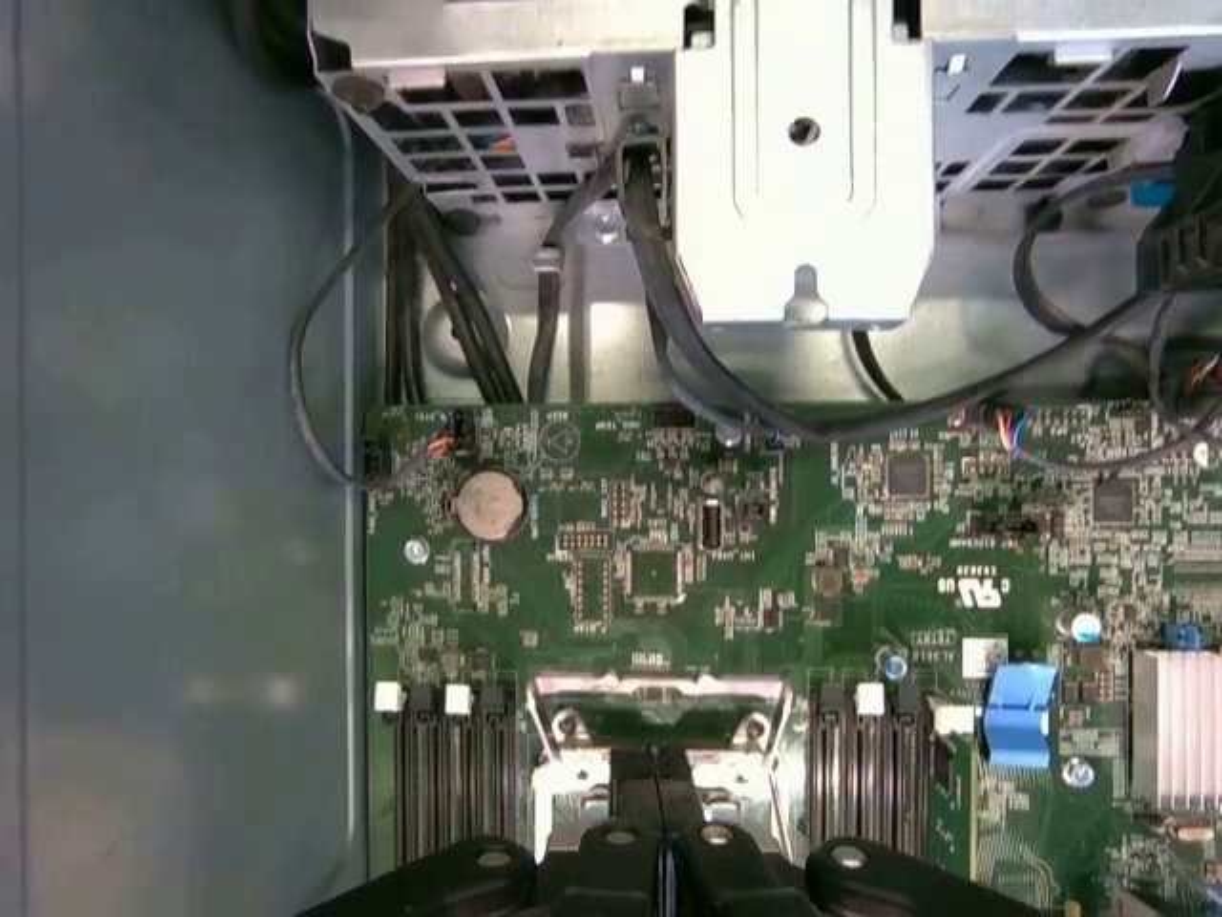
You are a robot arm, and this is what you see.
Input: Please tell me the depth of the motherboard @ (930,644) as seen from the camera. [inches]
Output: 9 inches.
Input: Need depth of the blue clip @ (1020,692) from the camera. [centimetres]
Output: That's 21 centimetres.
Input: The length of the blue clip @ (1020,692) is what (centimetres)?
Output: Somewhere around 3 centimetres.
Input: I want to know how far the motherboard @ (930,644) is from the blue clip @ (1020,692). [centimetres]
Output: 3 centimetres
